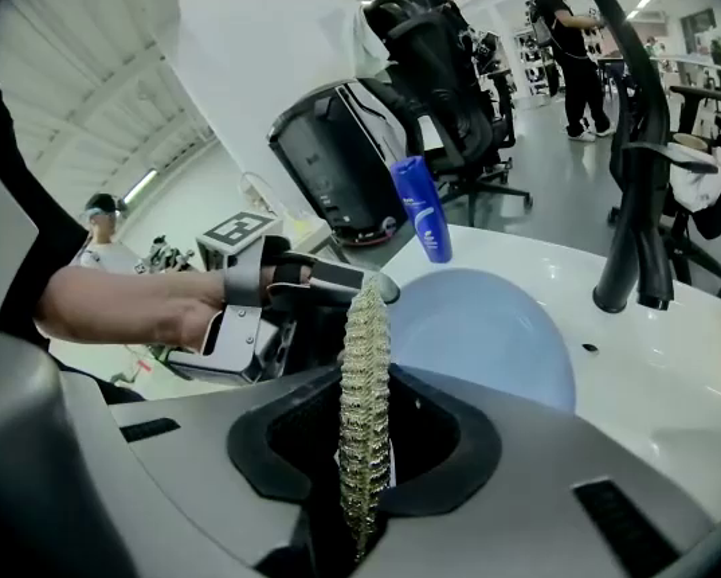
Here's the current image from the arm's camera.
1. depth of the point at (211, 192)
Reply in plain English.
The point at (211, 192) sits 3.060 m from the camera.
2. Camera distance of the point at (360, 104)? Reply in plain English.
The point at (360, 104) appears at a camera distance of 0.976 m.
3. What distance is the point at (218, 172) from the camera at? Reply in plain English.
The point at (218, 172) sits 2.998 m from the camera.
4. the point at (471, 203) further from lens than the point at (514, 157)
nope
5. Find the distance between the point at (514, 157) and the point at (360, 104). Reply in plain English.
From the point at (514, 157) to the point at (360, 104) it is 1.358 m.
